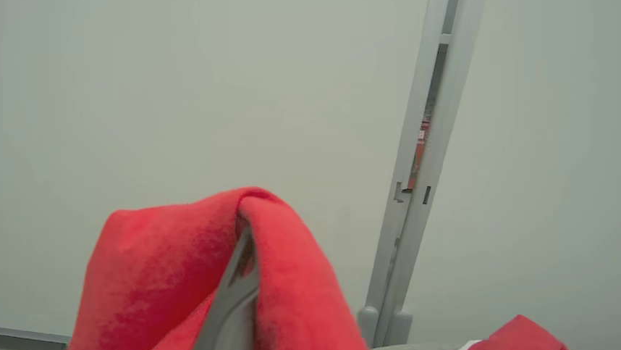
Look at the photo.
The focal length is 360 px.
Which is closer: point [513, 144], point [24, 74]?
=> Of point [24, 74] and point [513, 144], the one nearer the lens is point [24, 74].
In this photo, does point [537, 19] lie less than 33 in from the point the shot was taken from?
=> yes
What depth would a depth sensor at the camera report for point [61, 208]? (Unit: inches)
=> In this image, the depth of point [61, 208] is roughly 24.7 in.
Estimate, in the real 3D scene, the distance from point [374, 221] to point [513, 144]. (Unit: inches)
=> Measured point to point, point [374, 221] and point [513, 144] are 10.9 in apart.
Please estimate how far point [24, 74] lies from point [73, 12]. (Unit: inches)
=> The distance separating point [24, 74] and point [73, 12] is roughly 5.7 in.
